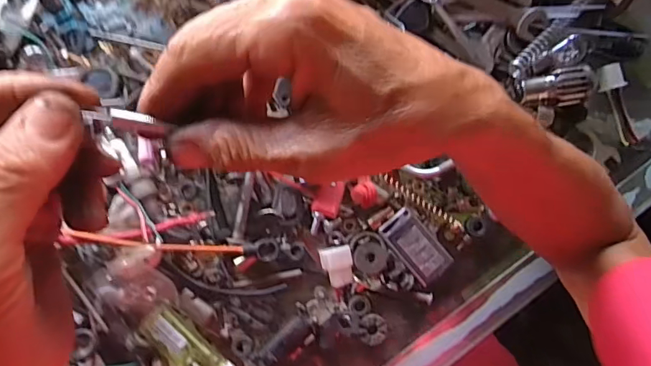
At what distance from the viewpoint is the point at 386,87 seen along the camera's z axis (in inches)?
6.26

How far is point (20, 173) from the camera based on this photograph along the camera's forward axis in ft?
0.478

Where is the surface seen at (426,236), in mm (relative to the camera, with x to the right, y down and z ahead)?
(77, 41, 353)

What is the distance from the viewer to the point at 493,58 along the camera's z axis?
0.366m

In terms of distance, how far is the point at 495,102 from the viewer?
182 millimetres

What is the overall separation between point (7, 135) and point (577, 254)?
1.022 feet

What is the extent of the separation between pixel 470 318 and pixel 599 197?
0.471 ft

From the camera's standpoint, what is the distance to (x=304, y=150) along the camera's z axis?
16.6 cm

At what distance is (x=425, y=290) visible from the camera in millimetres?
354

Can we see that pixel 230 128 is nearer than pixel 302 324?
Yes

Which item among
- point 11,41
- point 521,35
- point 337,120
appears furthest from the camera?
point 521,35

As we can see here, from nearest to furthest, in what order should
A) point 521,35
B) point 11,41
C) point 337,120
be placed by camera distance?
point 337,120 → point 11,41 → point 521,35

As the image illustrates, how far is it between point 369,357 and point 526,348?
51.1 centimetres

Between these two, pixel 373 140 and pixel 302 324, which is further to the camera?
pixel 302 324

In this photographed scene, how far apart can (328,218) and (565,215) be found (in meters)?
0.158

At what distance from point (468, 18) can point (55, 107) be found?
31.5 centimetres

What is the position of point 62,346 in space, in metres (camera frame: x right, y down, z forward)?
(-0.104, 0.065, 0.185)

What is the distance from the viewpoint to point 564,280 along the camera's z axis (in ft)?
1.079

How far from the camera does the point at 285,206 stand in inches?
13.42

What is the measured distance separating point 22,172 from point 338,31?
10.8 centimetres

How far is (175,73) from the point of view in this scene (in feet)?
0.535

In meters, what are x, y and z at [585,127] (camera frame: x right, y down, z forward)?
(0.218, -0.046, 0.386)

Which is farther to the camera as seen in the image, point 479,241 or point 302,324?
point 479,241
